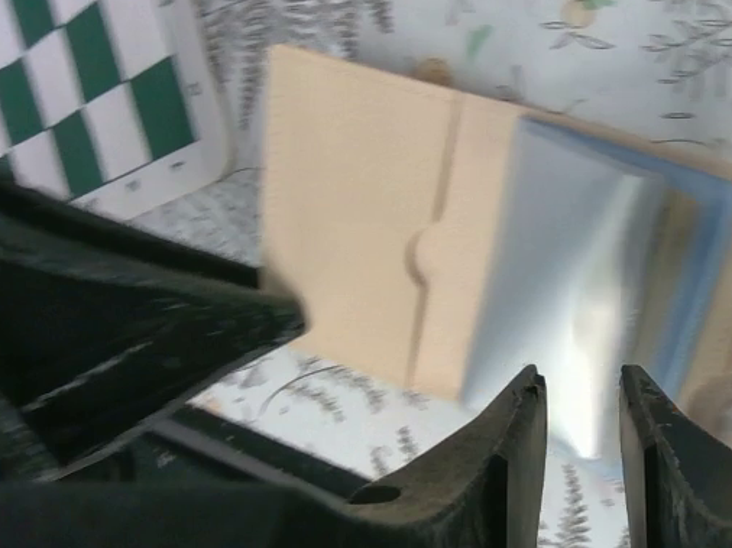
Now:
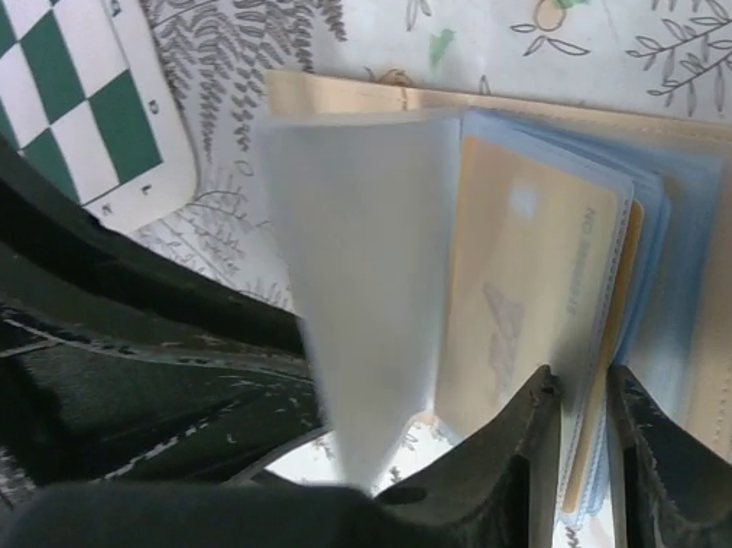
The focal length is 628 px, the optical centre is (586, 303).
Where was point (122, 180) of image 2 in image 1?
[153, 157]
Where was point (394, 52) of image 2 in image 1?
[435, 44]
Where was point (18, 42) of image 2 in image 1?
[60, 28]
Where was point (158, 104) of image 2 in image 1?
[200, 87]
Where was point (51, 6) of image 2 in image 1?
out of view
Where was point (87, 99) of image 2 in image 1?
[126, 81]
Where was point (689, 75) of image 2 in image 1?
[696, 67]
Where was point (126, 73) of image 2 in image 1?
[170, 57]
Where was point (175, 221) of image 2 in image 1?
[202, 197]
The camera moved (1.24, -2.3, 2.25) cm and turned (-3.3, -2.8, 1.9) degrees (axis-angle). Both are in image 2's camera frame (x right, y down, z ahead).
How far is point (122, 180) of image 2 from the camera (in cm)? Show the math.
Match in image 1: (153, 157)
Lens distortion: small
With the camera's turn undone = (153, 157) rotated by (3.3, 2.8, -1.9) degrees = (186, 137)
Parallax in x = 186 - 122 = 64 px
Pixels from centre = 186 - 586 = -400 px
Depth = (focal length * move right - pixels from centre * move ahead) / parallax = (628 * 1.24 - (-400) * 2.25) / 64 = (778.72 - (-900)) / 64 = 1678.72 / 64 = 26.2 cm
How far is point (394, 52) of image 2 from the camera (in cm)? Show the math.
Match in image 1: (435, 44)
Lens distortion: small
With the camera's turn undone = (435, 44) rotated by (3.3, 2.8, -1.9) degrees = (454, 9)
Parallax in x = 454 - 394 = 60 px
Pixels from centre = 454 - 586 = -132 px
Depth = (focal length * move right - pixels from centre * move ahead) / parallax = (628 * 1.24 - (-132) * 2.25) / 60 = (778.72 - (-297)) / 60 = 1075.72 / 60 = 17.9 cm
